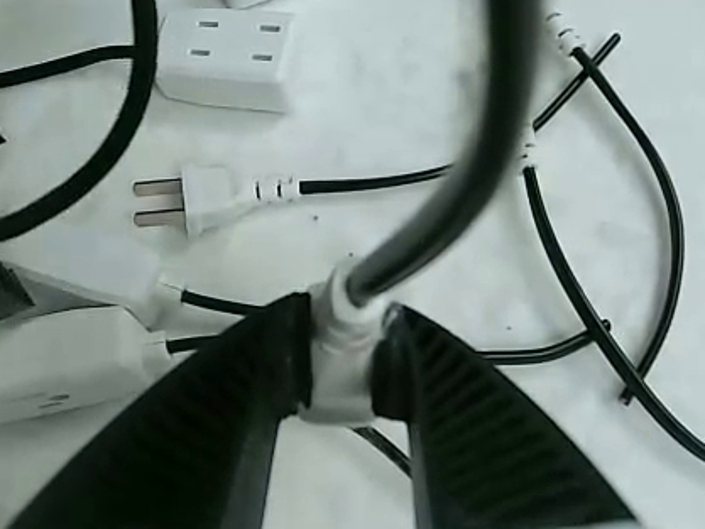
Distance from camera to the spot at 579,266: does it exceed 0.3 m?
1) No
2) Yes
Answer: 1
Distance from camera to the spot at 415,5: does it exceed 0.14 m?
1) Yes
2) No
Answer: 1
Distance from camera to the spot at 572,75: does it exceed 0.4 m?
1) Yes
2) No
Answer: 2
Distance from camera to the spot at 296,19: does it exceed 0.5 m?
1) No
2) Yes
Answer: 1
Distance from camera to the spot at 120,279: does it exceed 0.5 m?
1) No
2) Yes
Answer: 1
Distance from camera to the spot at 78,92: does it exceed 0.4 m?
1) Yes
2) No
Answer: 2
